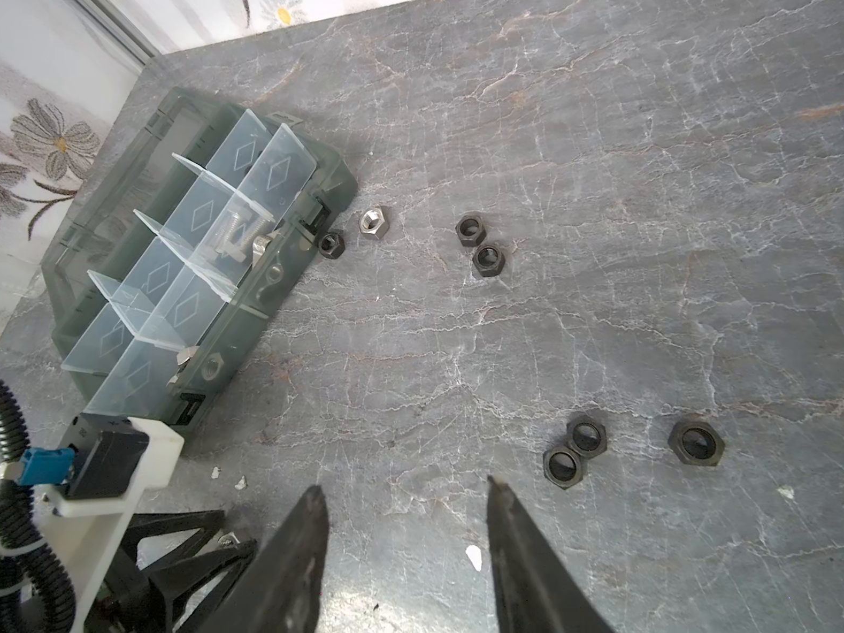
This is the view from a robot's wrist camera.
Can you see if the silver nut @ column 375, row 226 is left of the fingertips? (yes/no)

yes

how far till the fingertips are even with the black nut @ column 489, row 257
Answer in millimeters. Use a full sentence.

The remaining forward travel before the fingers are even with the black nut @ column 489, row 257 is 197 millimetres.

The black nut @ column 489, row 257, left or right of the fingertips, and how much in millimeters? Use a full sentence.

Lining my fingers up with the black nut @ column 489, row 257 takes a sideways move of 68 millimetres right.

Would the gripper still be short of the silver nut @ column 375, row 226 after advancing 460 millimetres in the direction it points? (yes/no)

no

